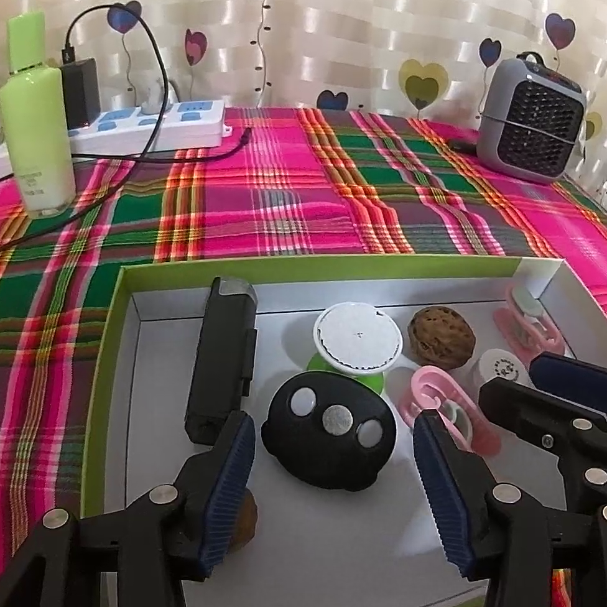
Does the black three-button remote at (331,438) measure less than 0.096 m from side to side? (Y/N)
Y

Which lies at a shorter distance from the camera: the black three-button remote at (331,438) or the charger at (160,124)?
the black three-button remote

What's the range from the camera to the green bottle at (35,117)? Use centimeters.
16.6 cm

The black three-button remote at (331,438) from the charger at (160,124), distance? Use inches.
12.0 in

